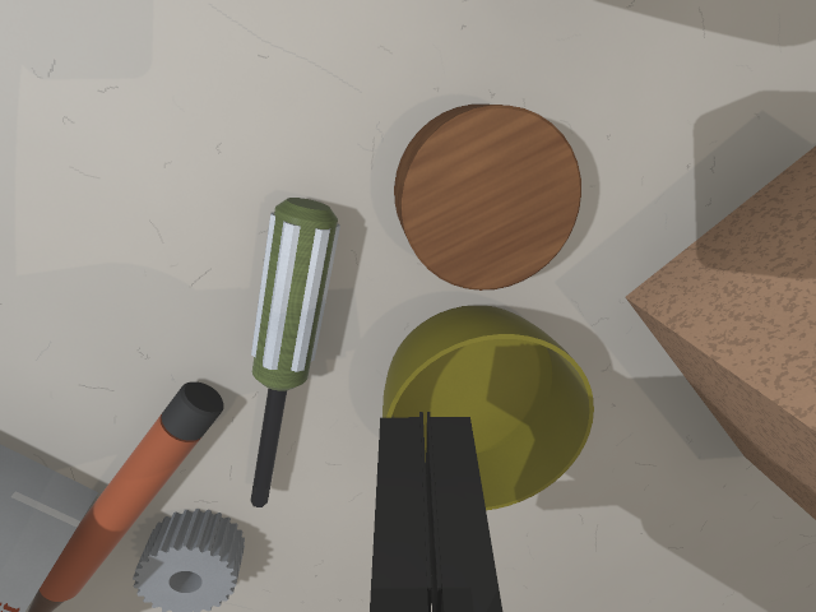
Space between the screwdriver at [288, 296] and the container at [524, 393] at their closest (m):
0.027
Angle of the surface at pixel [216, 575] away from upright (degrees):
90
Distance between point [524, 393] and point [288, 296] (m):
0.102
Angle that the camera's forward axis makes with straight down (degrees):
24
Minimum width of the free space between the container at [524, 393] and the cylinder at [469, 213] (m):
0.012
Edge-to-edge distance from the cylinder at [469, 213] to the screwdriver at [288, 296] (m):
0.019
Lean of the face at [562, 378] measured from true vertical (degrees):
8
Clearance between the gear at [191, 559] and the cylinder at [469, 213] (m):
0.141
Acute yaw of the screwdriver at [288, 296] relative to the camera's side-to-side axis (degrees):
76
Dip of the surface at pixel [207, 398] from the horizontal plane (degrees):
90
